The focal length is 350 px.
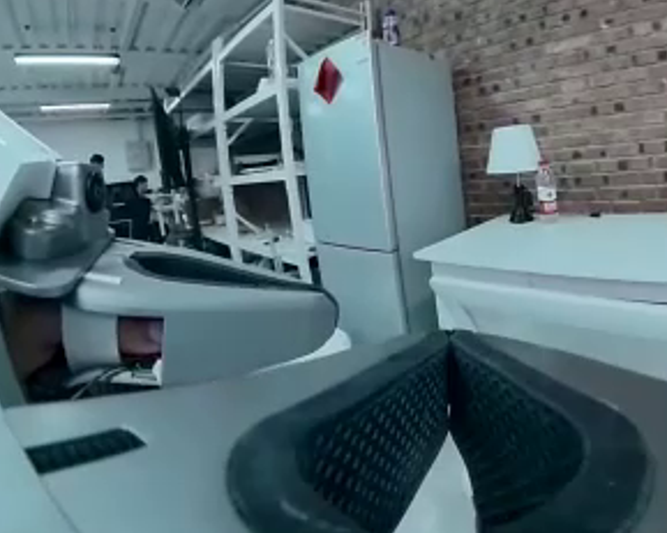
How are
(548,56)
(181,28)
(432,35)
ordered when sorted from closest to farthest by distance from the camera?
(548,56)
(432,35)
(181,28)

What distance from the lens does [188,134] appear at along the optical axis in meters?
2.910

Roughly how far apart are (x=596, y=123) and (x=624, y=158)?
0.595 feet

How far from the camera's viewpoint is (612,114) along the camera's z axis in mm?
930

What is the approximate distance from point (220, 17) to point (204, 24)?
808mm

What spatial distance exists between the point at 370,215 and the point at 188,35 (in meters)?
4.129

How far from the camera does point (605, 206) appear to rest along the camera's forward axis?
3.551 feet

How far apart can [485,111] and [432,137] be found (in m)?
0.312

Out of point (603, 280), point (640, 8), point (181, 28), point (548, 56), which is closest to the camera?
point (603, 280)

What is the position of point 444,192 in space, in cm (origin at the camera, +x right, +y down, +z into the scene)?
(49.1, -32.3, 149.2)

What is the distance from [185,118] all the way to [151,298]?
386.3 cm

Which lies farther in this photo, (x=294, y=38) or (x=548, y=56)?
(x=294, y=38)

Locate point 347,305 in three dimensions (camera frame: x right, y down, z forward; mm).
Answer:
(61, 180, 1665)

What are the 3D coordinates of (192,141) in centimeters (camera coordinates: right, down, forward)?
(-148.4, -117.5, 347.6)

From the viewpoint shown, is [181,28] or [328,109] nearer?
[328,109]

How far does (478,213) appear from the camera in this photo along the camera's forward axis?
5.263 ft

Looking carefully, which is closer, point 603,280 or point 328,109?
point 603,280

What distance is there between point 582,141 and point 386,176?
2.690 ft

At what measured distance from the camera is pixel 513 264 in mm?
805

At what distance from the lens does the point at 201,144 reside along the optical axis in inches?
138.83

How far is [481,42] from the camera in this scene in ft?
4.204

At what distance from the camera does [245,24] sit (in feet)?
9.654

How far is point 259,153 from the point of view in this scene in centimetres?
266.7
